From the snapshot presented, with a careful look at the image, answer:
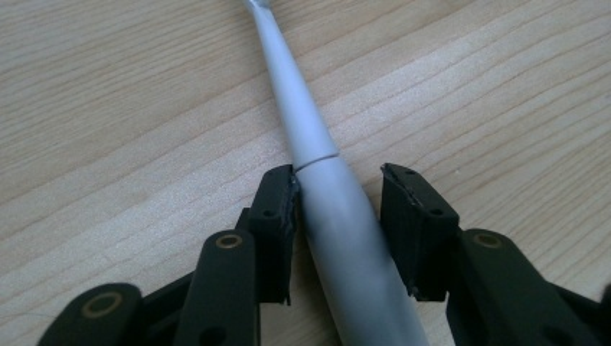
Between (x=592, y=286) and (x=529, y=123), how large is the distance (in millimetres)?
63

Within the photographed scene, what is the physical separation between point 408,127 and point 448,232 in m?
0.06

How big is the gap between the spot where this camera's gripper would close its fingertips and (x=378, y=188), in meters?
0.02

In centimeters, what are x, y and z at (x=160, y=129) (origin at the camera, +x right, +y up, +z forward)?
(-5.3, 1.6, 11.4)

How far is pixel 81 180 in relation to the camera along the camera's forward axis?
0.11 meters

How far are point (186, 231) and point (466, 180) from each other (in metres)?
0.10

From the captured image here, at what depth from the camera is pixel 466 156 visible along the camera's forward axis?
0.385ft

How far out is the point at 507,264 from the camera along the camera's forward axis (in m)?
0.06

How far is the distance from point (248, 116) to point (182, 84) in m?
0.03

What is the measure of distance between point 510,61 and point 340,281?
11.0cm

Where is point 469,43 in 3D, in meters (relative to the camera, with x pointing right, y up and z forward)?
(0.065, 0.051, 0.123)

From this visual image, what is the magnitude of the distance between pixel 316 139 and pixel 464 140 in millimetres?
64

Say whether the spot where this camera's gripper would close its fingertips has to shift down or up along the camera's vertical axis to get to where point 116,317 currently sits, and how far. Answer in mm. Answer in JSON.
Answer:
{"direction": "down", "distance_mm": 17}

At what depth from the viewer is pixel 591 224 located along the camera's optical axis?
0.12 meters

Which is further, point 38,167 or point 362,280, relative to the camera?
point 38,167

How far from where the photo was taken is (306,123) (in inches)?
3.53

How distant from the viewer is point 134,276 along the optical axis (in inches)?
4.21

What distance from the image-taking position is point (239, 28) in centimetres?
12.0

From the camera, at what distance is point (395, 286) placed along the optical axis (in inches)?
3.23

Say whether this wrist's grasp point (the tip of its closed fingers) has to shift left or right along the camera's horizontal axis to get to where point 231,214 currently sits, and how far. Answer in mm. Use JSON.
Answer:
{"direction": "left", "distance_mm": 36}

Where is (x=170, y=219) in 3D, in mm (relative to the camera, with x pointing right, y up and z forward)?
(-48, -16, 110)

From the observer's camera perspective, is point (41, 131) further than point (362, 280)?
Yes

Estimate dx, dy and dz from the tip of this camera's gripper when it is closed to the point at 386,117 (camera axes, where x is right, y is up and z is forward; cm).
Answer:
(2.1, 2.8, 0.4)

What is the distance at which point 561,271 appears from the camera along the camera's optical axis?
0.11m
